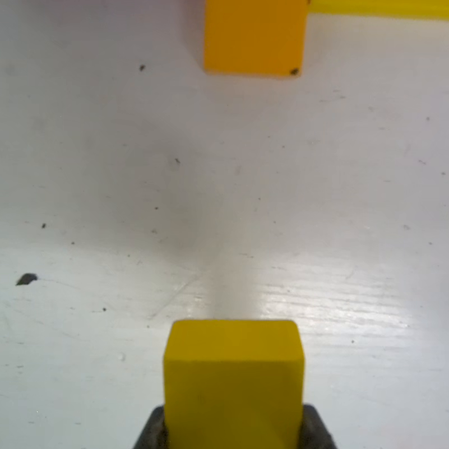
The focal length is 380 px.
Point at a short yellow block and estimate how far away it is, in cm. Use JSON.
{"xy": [232, 364], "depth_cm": 7.8}
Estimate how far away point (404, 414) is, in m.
0.16
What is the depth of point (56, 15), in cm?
12.1
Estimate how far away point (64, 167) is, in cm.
13.3
